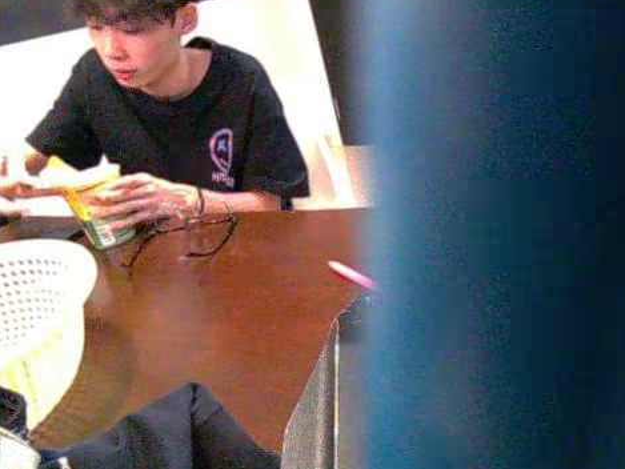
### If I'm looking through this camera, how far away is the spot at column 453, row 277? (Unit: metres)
roughly 0.061 metres

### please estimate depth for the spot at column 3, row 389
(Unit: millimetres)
roughly 371 millimetres

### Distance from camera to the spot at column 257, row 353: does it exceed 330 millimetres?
yes

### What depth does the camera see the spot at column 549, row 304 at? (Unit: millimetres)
roughly 59 millimetres

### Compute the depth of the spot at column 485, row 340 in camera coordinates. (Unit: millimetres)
roughly 61 millimetres

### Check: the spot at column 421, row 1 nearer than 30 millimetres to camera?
no

